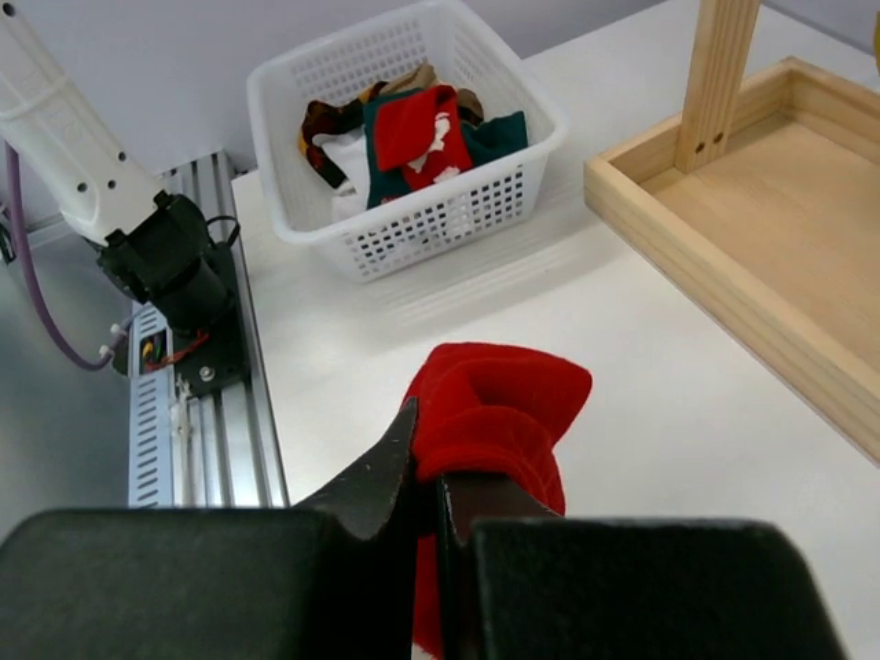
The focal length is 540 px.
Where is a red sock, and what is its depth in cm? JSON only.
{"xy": [420, 140], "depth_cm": 53.1}
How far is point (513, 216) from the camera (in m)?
0.51
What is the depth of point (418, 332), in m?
0.48
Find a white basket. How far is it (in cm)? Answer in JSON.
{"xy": [490, 198], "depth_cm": 47.1}
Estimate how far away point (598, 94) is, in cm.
62.9
